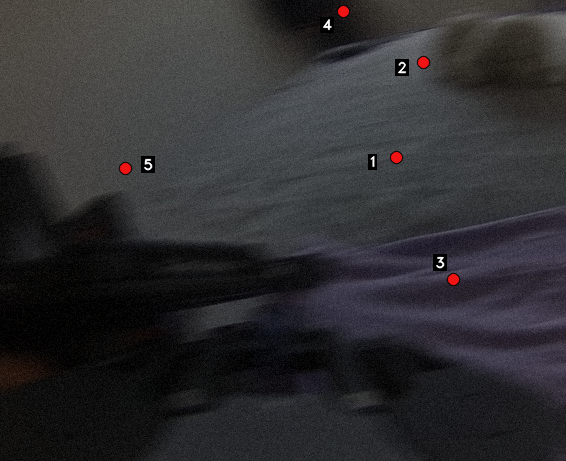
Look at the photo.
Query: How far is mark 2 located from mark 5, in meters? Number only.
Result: 1.31
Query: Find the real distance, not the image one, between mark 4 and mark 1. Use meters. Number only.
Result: 2.45
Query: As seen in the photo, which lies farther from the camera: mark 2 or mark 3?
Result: mark 2
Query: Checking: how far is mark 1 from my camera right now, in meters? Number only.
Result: 0.31
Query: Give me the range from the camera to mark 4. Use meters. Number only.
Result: 1.98
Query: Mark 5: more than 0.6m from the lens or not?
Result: Yes
